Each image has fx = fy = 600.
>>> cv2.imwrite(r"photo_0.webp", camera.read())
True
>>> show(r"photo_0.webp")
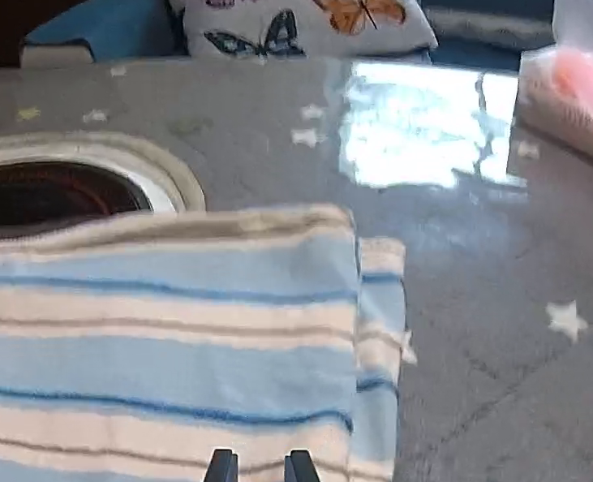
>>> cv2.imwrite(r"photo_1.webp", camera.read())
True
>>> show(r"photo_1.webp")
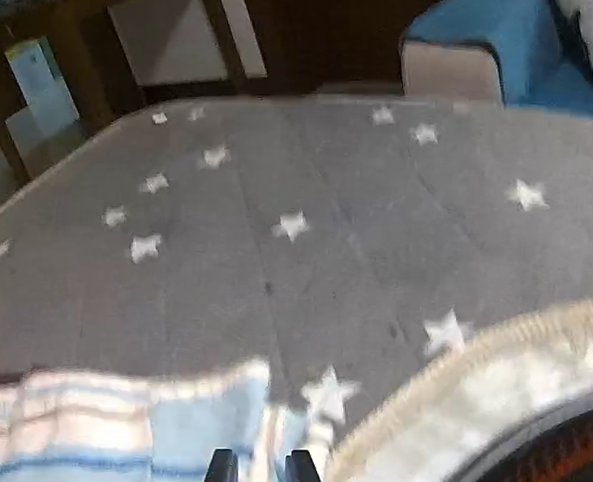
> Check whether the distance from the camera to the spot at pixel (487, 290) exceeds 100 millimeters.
Yes
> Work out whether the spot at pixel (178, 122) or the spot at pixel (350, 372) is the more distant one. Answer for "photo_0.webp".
spot at pixel (178, 122)
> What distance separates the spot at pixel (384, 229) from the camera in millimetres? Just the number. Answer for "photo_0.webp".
315
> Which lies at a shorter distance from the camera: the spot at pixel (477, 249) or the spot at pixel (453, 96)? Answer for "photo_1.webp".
spot at pixel (477, 249)
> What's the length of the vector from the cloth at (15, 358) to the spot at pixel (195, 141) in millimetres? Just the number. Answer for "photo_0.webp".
219
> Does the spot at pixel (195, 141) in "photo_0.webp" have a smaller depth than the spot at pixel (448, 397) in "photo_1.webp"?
No
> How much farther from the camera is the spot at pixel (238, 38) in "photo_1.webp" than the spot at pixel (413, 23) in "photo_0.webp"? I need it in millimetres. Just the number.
936
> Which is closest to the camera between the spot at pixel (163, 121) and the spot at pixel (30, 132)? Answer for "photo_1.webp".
spot at pixel (163, 121)
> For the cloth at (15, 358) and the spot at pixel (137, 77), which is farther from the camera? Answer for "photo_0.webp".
spot at pixel (137, 77)
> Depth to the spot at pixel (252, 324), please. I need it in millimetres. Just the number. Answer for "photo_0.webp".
237
